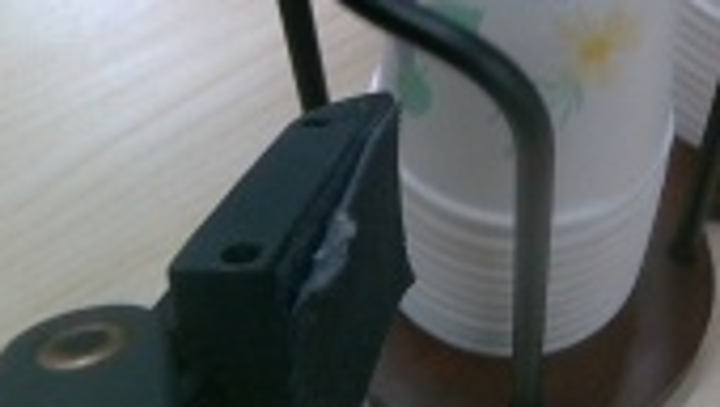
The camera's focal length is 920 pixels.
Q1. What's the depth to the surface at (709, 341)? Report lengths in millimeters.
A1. about 241 millimeters

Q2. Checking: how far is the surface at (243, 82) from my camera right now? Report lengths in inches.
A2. about 12.4 inches

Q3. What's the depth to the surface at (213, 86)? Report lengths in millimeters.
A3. about 315 millimeters

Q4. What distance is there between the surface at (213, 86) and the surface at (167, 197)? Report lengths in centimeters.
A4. about 4.6 centimeters

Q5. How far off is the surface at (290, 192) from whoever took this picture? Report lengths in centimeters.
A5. about 8.3 centimeters

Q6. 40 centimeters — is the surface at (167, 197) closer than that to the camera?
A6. yes

